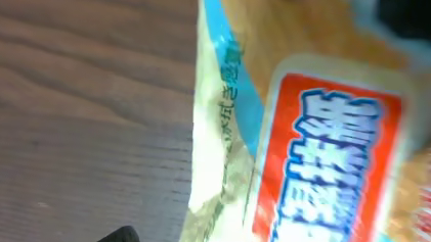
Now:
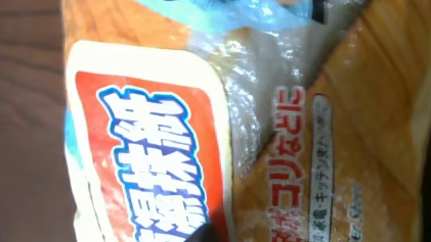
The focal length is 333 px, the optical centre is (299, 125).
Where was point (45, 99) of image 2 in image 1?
[14, 77]
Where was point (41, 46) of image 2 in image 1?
[22, 20]
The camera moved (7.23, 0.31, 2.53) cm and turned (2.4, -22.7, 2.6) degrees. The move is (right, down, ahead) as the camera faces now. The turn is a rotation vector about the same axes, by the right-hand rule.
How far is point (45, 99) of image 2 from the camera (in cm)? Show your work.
In image 1: (14, 77)
Lens distortion: small
With the camera's turn undone = (14, 77) rotated by (-2.4, 22.7, -2.6) degrees = (191, 107)
Disparity in x = 191 − 45 = 146 px
Pixels from centre = 191 − 299 = -108 px
Depth = (focal length × move right − pixels from centre × move ahead) ÷ disparity = (333 × 7.23 − (-108) × 2.53) ÷ 146 = (2407.59 − (-273.24)) ÷ 146 = 2680.83 ÷ 146 = 18.4 cm
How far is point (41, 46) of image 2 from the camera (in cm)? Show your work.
In image 1: (22, 20)
Lens distortion: too large to triangulate
Depth by eye ≈ 17.2 cm
